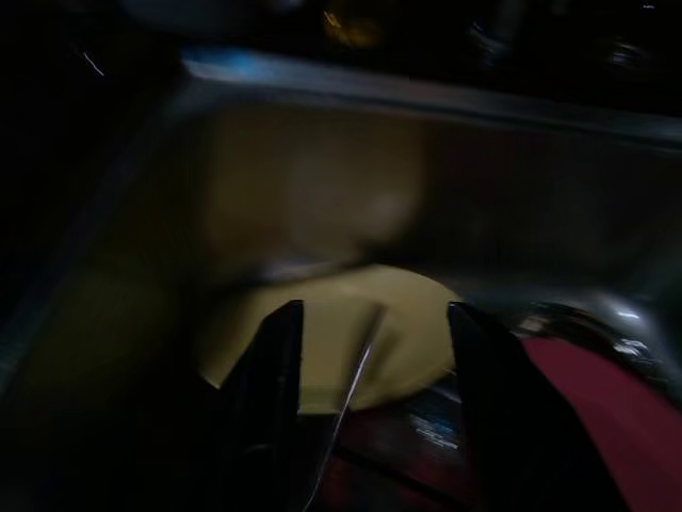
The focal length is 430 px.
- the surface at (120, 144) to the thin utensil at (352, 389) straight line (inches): 8.0
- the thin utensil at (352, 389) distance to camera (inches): 11.3
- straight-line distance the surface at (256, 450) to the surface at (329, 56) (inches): 12.5
